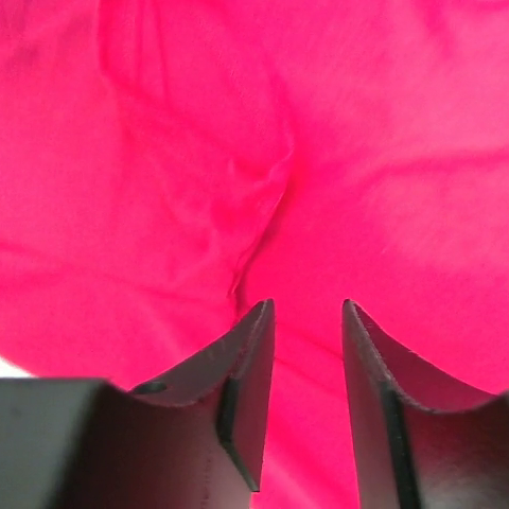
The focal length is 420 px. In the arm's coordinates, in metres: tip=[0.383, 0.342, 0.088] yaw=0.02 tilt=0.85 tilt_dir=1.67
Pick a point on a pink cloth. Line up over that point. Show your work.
Pink cloth: at (180, 163)
Going straight down, the gripper lands at: (319, 292)
Offset right in the image: about -0.073 m
Offset up in the image: about 0.066 m
Image right, in the arm's axes = (cos(yaw), sin(yaw)) = (cos(0.02), sin(0.02)) = (1.000, 0.020)
Image up, in the arm's axes = (-sin(yaw), cos(yaw)) = (-0.020, 1.000)
Move = offset right * image right + offset up * image up = -0.073 * (1.000, 0.020) + 0.066 * (-0.020, 1.000) = (-0.074, 0.065) m
Goal = tip + move = (0.383, 0.342) + (-0.074, 0.065) = (0.309, 0.407) m
Distance to move = sqrt((-0.074)^2 + 0.065^2) = 0.098 m
Lined up already (within 0.02 m)? 0.098 >= 0.02, so no
